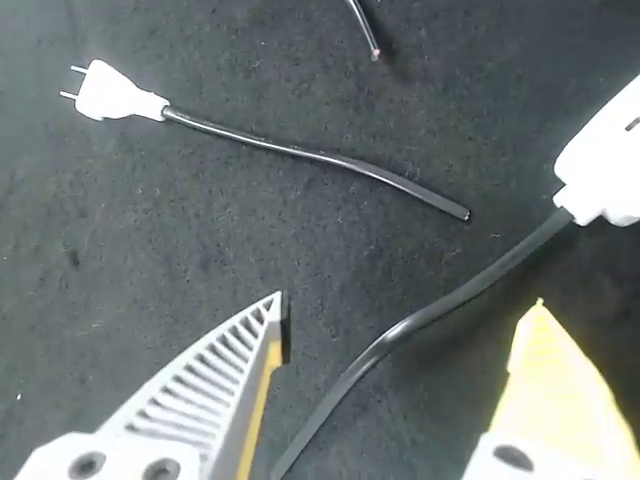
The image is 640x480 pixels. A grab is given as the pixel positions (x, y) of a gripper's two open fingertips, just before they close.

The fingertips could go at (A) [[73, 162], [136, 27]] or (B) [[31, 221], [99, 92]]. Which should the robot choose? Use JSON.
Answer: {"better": "A", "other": "finger_hits_object"}

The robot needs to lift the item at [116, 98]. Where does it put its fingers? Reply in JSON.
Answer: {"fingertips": [[79, 164], [145, 32]]}

